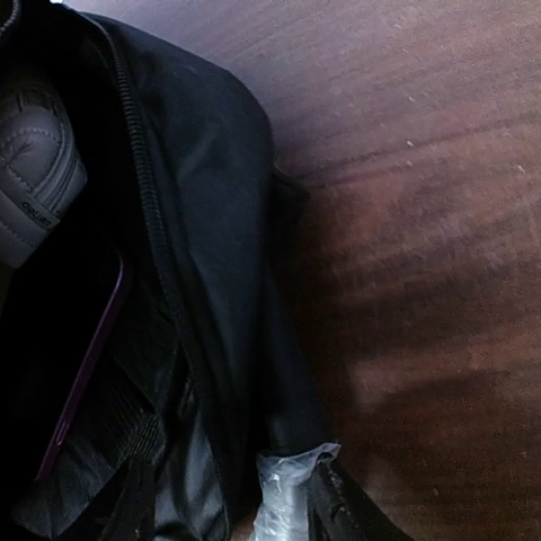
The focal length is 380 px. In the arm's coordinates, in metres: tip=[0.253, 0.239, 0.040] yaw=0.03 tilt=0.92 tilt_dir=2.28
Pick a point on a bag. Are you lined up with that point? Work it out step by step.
Bag: at (203, 383)
Going straight down, the gripper lands at: (229, 472)
Error right in the image ≈ 0.004 m
Error up in the image ≈ 0.026 m
Image right, in the arm's axes = (cos(yaw), sin(yaw)) = (cos(0.03), sin(0.03)) = (1.000, 0.030)
Image up, in the arm's axes = (-sin(yaw), cos(yaw)) = (-0.030, 1.000)
Move = error right * image right + error up * image up = 0.004 * (1.000, 0.030) + 0.026 * (-0.030, 1.000) = (0.003, 0.026) m
Goal = tip + move = (0.253, 0.239) + (0.003, 0.026) = (0.256, 0.265) m
Distance to move = sqrt(0.003^2 + 0.026^2) = 0.026 m
Lined up (within 0.02 m)? 0.026 >= 0.02, so no
